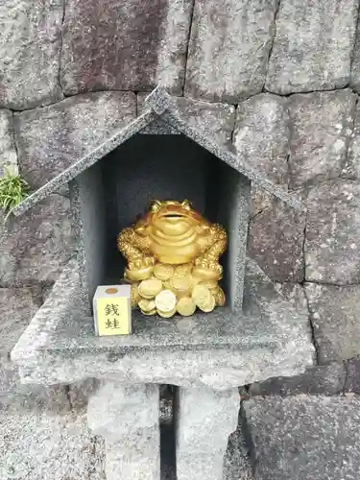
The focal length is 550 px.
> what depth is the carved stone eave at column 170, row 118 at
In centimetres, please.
About 82.7 centimetres.
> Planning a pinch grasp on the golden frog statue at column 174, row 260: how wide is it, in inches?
About 7.3 inches.
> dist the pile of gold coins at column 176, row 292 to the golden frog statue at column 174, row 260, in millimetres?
About 58 millimetres.
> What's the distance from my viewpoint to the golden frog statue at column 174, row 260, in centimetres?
About 101.1 centimetres.
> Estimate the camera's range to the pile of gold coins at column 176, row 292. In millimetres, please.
About 1001 millimetres.
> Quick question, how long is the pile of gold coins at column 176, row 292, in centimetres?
About 16.7 centimetres.
